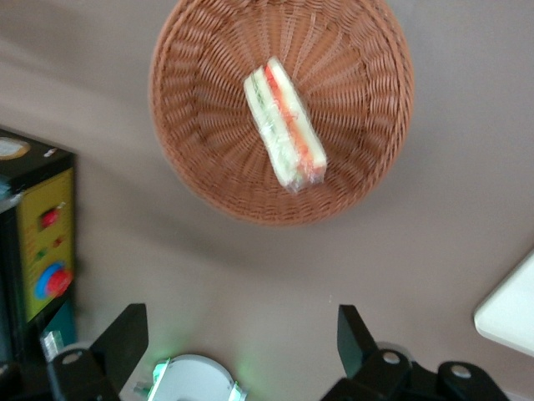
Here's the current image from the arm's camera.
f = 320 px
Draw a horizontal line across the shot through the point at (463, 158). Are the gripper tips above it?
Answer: no
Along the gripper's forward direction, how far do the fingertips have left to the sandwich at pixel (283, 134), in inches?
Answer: 7.0in
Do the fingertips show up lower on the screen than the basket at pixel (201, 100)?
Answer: yes
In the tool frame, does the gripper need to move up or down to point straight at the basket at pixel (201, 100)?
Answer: up
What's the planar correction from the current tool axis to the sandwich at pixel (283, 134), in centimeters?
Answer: 2.7cm to the right, 9.4cm up
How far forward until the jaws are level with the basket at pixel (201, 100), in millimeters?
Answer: 273mm
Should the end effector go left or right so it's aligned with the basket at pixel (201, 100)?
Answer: left
